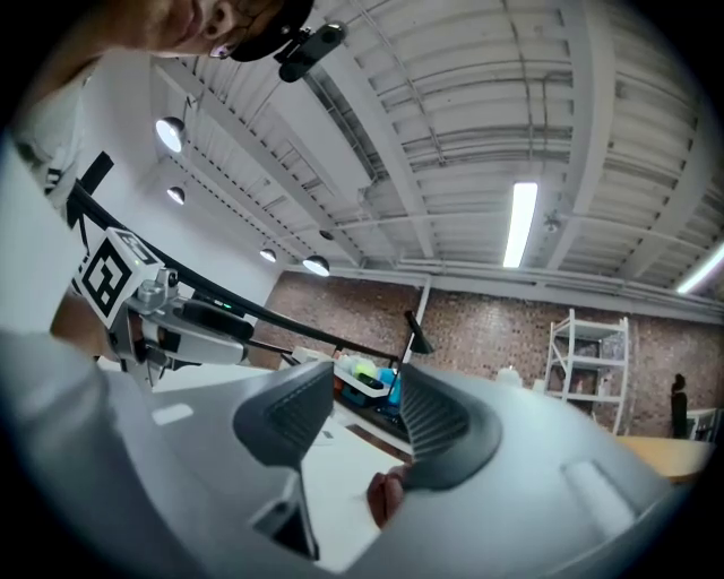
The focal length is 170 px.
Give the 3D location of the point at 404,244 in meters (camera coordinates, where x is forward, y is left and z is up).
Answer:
(3.266, -0.800, 0.736)

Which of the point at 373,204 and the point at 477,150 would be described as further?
the point at 373,204

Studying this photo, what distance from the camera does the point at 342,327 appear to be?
378.7cm

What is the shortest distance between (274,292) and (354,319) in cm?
424.6

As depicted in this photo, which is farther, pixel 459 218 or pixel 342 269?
pixel 342 269

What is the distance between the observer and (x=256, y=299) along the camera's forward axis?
18.386ft

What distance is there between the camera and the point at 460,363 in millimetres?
2251

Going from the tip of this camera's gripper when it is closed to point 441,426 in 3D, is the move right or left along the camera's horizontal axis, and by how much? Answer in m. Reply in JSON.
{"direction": "right", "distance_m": 0.046}

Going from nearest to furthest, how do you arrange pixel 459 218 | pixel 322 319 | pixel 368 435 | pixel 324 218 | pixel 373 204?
pixel 368 435, pixel 459 218, pixel 373 204, pixel 324 218, pixel 322 319

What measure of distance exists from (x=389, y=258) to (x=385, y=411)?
9.764 ft

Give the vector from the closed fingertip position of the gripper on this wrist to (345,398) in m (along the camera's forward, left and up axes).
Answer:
(0.598, 0.078, -0.492)

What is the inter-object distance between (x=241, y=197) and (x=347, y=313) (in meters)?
3.872

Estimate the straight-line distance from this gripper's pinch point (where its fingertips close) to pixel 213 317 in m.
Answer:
0.203

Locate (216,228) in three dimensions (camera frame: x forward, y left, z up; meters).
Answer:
(4.233, 4.597, 1.664)

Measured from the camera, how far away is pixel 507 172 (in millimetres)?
1296

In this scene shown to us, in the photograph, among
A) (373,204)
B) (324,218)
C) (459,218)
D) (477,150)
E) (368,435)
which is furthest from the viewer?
(324,218)

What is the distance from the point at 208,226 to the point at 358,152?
524.9cm

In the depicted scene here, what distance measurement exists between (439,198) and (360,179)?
1.073m

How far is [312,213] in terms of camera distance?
9.901ft

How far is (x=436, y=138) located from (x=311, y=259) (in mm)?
2525

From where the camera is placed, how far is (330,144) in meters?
1.556

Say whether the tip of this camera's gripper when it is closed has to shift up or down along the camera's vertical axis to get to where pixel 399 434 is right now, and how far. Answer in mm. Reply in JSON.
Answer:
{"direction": "down", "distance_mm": 513}

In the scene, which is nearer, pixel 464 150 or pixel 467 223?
pixel 464 150

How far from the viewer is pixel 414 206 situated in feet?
6.556

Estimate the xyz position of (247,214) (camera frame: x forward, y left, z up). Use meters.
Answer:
(4.510, 3.629, 2.116)

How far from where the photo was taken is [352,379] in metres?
0.718

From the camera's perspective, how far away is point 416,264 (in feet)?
10.125
